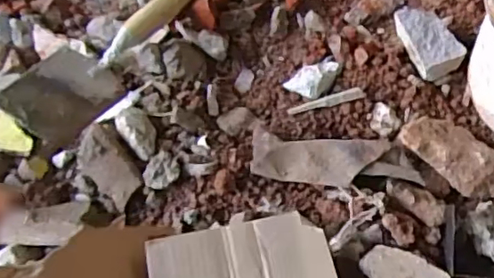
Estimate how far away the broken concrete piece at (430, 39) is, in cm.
75.6
